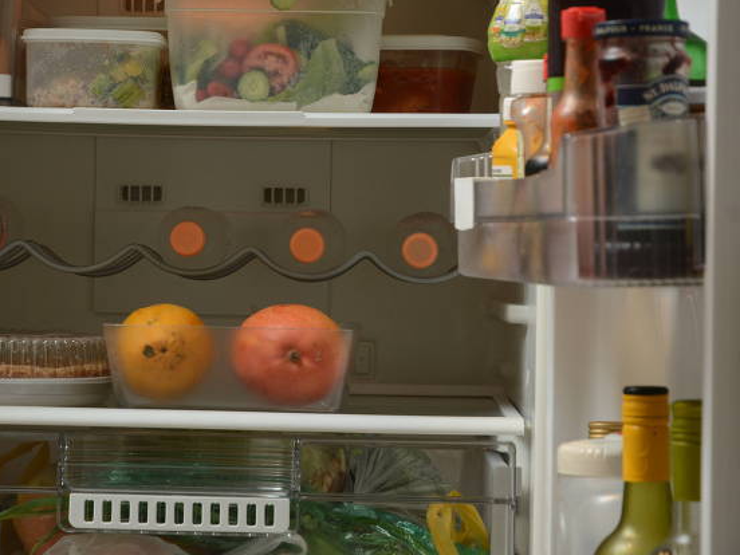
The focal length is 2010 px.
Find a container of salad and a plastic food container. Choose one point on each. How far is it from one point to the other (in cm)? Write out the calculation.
Container of salad: at (274, 34), depth ≈ 178.8 cm
Plastic food container: at (227, 367), depth ≈ 178.2 cm
Difference across the image ≈ 30.0 cm
Depth difference = 178.8 - 178.2 = 0.6 cm
Distance = √(difference across the image² + depth difference²) = √(30.0² + 0.6²) = 30.0 cm
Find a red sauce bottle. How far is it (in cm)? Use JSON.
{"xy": [577, 75], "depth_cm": 124.0}
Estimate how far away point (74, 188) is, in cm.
203.9
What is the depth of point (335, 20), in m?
1.787
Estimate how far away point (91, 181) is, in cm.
203.7
